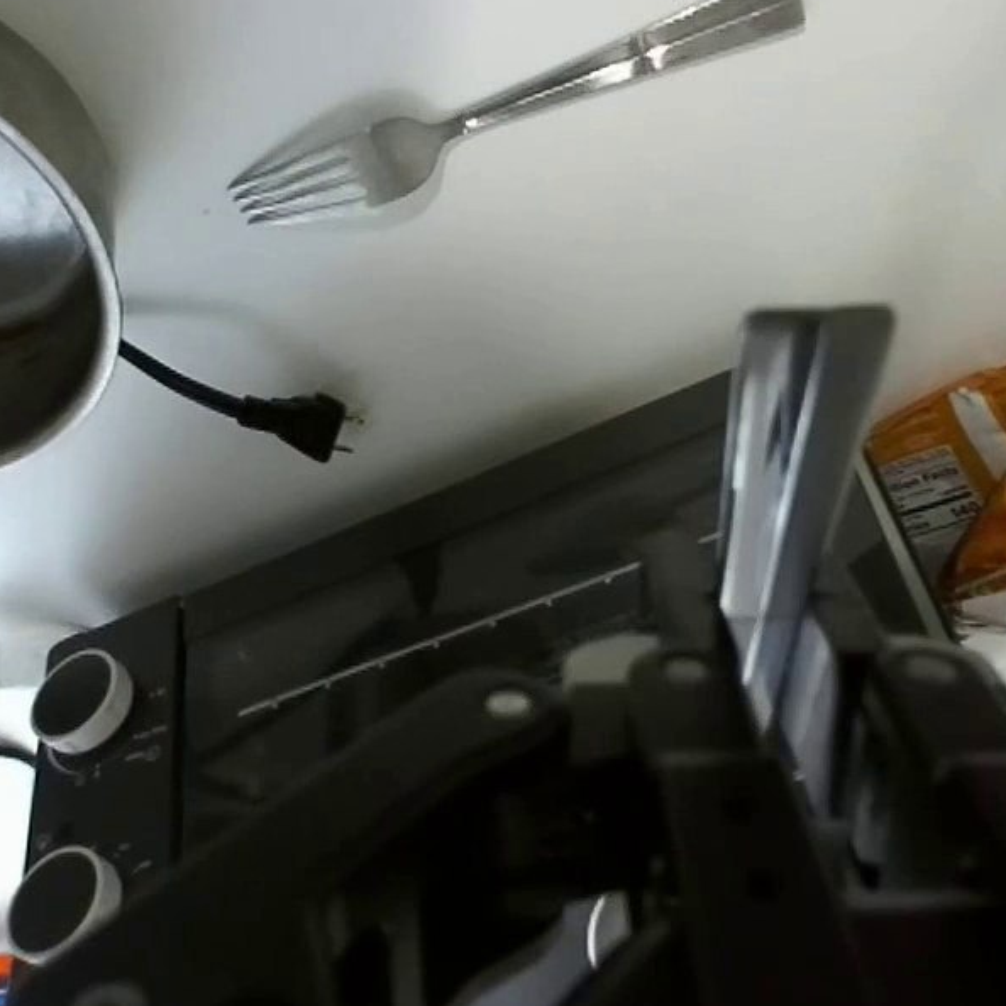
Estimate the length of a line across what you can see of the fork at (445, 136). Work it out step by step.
Physical size ≈ 20.6 cm
Edge pixels: (242, 211), (802, 6)
Apparent size = √((802 − 242)² + (211 − 6)²) = 596 px
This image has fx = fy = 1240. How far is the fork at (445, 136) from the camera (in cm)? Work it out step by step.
Distance = focal length × physical size ÷ apparent size = 1240 × 20.6 ÷ 596 = 42.9 cm
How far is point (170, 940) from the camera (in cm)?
9.0
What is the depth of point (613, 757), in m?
0.122
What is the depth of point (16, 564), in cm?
54.7
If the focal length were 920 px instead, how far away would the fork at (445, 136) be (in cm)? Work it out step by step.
Distance = focal length × physical size ÷ apparent size = 920 × 20.6 ÷ 596 = 31.8 cm
